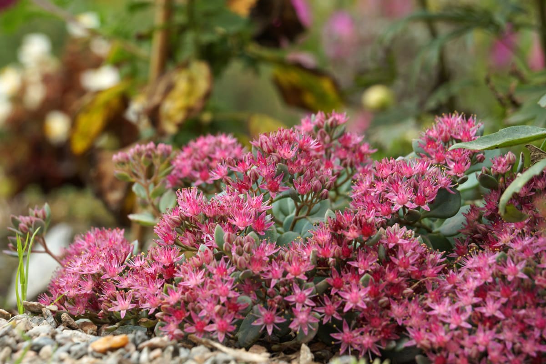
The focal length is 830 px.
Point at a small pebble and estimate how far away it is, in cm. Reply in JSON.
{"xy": [109, 343], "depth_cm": 35.2}
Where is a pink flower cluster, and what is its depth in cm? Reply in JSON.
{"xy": [203, 159], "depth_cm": 42.3}
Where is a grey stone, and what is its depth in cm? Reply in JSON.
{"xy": [71, 337], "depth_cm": 36.7}
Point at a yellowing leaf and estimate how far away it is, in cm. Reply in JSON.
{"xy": [184, 94], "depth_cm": 56.0}
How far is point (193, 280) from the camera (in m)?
0.350
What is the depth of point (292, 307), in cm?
35.1
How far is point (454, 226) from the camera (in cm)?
38.6
